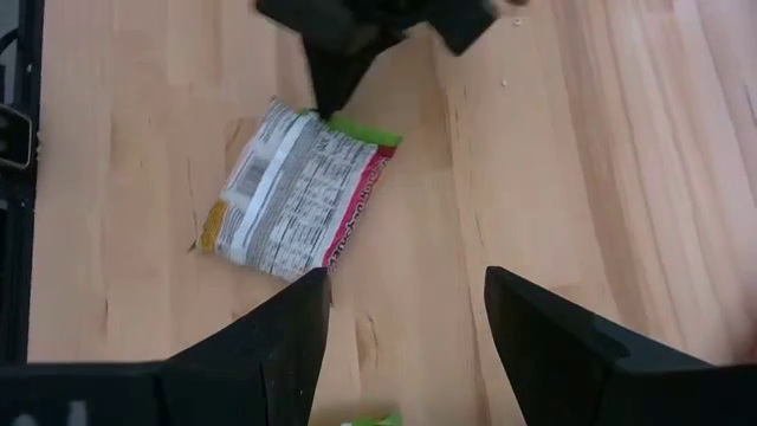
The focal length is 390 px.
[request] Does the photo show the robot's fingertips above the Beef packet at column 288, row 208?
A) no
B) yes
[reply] A) no
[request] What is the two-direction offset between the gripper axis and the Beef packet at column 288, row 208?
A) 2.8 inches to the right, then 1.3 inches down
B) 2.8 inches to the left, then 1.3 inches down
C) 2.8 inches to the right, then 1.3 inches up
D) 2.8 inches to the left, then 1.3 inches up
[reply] B) 2.8 inches to the left, then 1.3 inches down
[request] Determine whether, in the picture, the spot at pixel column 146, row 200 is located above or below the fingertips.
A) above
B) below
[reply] A) above
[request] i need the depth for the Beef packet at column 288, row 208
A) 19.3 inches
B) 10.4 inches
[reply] B) 10.4 inches
